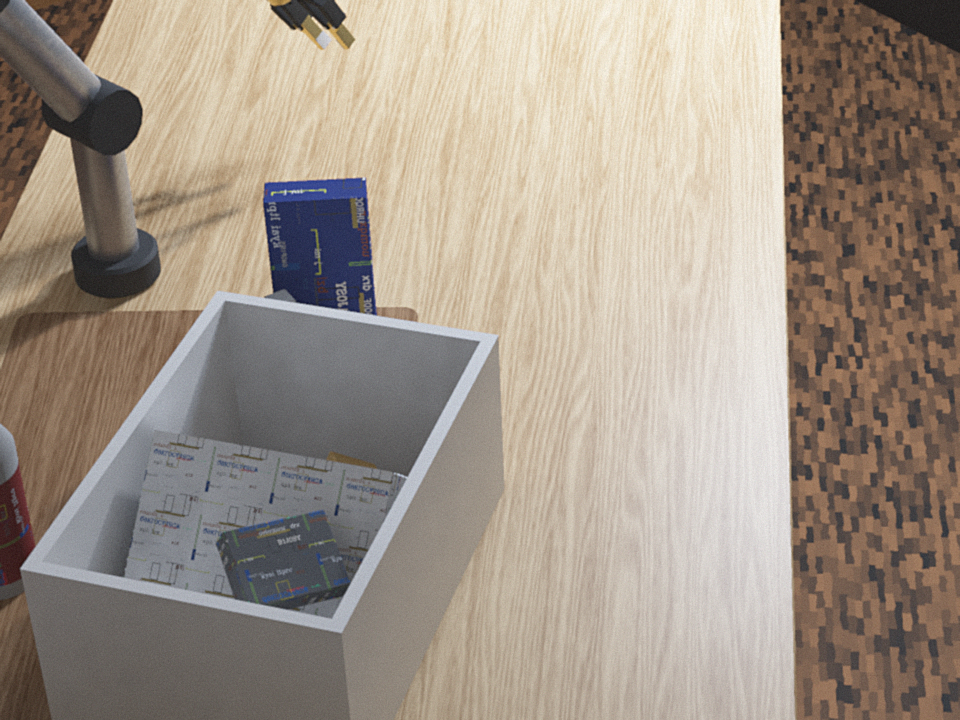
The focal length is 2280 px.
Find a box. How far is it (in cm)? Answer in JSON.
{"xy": [321, 242], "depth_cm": 213.1}
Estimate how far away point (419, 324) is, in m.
1.958
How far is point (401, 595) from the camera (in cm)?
178.4
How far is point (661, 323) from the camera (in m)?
2.237
